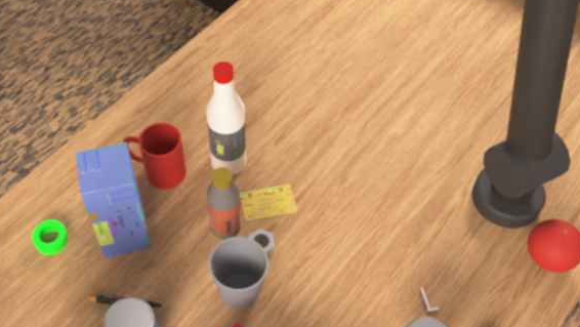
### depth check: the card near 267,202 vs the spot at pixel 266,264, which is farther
The card near 267,202

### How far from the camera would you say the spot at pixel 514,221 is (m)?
1.117 meters

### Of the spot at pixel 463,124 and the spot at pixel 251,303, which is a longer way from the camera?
The spot at pixel 463,124

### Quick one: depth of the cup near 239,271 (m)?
1.067 meters

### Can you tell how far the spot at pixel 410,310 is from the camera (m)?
1.053 meters

